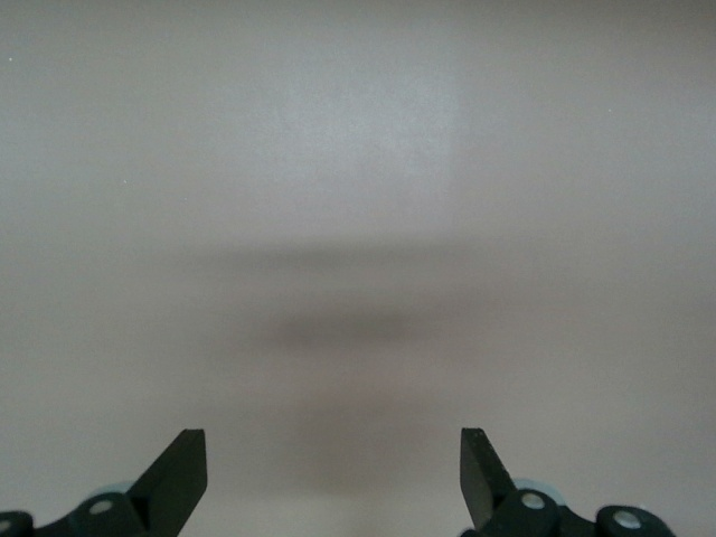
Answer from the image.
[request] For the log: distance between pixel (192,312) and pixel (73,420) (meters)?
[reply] I get 0.225 m.
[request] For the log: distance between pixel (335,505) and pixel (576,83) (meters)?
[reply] I get 0.615 m.
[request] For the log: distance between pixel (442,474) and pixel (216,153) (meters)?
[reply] I get 0.507 m.
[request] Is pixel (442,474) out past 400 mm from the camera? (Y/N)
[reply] Y
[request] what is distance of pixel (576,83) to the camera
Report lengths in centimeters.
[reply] About 48.4 cm.
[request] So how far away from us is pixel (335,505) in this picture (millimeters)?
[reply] Looks like 599 mm.
